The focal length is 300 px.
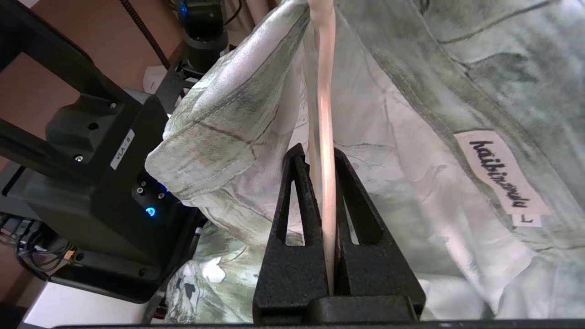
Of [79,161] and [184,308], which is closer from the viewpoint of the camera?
[79,161]

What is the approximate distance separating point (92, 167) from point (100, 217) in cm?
4.8

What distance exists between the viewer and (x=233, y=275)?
1.098 ft

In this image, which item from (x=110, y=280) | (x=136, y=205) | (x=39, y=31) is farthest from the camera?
(x=110, y=280)

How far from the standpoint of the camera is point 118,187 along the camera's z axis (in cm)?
27.8

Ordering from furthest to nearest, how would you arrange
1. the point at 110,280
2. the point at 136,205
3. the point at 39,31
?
the point at 110,280 → the point at 136,205 → the point at 39,31

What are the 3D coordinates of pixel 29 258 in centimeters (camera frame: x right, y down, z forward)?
(-38.0, 13.3, 42.1)

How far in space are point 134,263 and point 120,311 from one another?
0.063 metres

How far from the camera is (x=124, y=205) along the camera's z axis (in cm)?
29.3

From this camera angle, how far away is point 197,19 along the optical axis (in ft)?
1.669

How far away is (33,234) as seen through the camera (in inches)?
16.74

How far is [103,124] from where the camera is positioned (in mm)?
258

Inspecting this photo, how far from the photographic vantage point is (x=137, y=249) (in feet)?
1.131

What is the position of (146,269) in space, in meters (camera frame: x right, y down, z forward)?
(-0.216, 0.152, 0.428)

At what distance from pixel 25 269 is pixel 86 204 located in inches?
12.07

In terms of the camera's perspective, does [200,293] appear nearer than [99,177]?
No

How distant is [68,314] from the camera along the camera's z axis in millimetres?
382

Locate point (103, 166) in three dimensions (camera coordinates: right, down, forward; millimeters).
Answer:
(-165, 1, 255)

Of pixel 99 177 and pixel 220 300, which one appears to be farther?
pixel 220 300

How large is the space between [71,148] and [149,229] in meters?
0.145

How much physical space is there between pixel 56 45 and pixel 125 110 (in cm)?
6.8

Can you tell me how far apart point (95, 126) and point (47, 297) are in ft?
0.941

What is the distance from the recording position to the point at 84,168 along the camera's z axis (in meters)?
0.239
